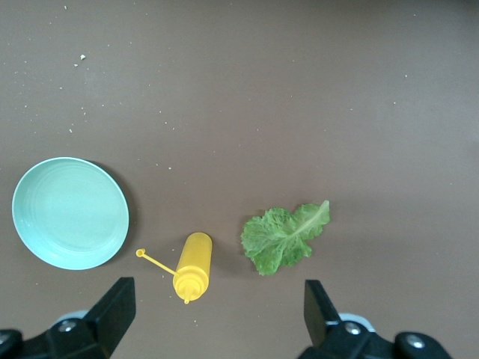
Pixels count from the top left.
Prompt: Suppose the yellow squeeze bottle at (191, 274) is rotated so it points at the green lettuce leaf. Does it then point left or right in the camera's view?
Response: right

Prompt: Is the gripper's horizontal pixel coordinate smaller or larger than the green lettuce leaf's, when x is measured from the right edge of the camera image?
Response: larger

